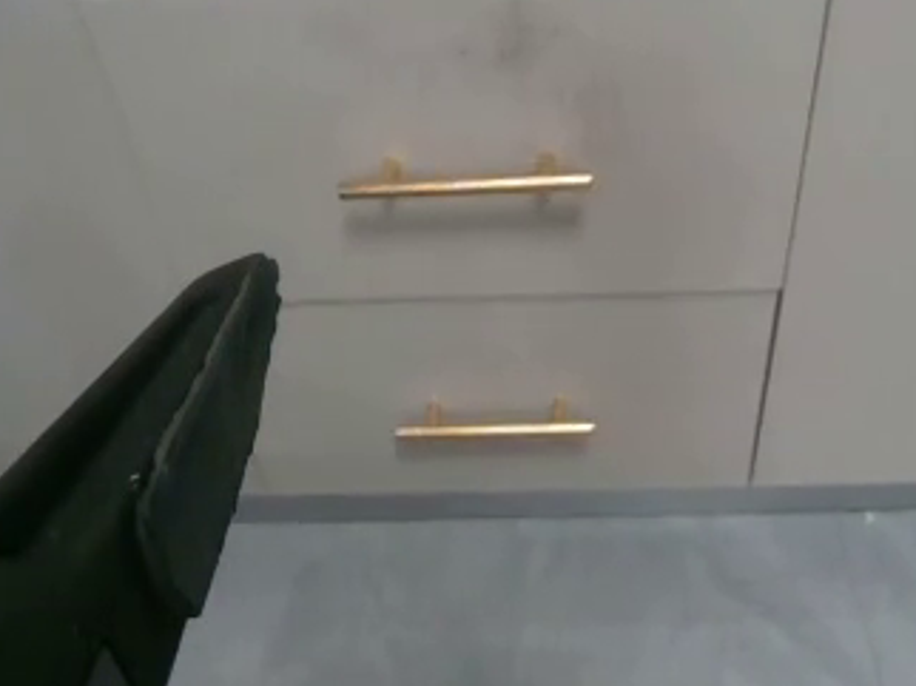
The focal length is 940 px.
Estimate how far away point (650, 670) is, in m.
0.765
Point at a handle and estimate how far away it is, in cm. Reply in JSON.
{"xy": [561, 428], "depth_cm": 69.1}
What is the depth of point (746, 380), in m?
0.678
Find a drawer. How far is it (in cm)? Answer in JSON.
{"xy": [624, 75], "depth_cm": 51.9}
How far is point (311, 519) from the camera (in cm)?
88.4
